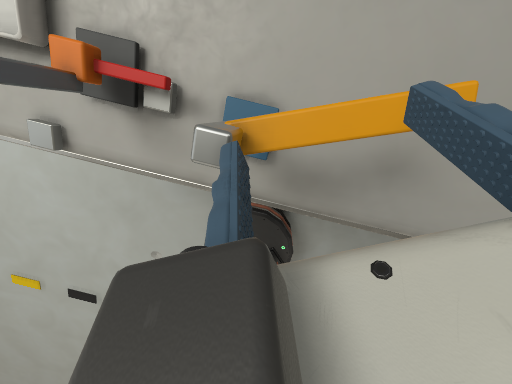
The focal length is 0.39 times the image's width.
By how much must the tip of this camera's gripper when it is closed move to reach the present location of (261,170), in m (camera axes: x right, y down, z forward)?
(0.018, -0.017, 0.269)

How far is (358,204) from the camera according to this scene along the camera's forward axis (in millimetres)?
409

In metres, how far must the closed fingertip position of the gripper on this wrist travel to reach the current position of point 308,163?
0.278

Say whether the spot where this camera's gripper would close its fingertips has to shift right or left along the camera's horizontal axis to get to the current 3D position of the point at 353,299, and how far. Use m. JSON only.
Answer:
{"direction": "right", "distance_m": 0.028}

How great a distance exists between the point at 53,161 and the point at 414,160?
186.2cm

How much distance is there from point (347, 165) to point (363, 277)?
0.374 metres

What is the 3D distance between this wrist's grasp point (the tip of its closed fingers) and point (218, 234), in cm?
6.8

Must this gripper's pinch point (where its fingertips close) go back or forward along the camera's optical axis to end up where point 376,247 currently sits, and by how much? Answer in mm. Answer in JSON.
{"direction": "back", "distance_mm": 83}

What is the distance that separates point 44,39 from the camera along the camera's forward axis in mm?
349

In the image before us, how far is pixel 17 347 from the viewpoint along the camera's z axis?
2.080m

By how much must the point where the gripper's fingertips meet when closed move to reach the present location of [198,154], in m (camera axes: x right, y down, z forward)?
(-0.036, -0.004, 0.025)

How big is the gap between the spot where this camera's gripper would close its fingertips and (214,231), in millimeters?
67

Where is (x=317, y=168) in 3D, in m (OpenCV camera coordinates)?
(0.114, -0.044, 0.392)

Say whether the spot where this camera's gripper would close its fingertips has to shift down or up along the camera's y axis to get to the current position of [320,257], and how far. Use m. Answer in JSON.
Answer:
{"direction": "down", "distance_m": 0.042}

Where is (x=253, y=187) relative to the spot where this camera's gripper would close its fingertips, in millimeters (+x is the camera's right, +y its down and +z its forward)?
(2, 16, 284)

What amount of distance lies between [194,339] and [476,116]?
0.120 m

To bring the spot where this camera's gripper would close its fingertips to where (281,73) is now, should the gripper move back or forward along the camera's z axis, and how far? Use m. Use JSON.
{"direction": "forward", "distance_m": 0.210}

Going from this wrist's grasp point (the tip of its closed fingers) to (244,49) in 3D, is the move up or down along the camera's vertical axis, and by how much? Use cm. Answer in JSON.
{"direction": "up", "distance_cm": 20.4}

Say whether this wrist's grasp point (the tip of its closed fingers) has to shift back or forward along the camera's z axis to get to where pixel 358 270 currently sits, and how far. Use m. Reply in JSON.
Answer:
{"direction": "back", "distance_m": 0.087}

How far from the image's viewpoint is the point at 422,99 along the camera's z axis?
0.104m
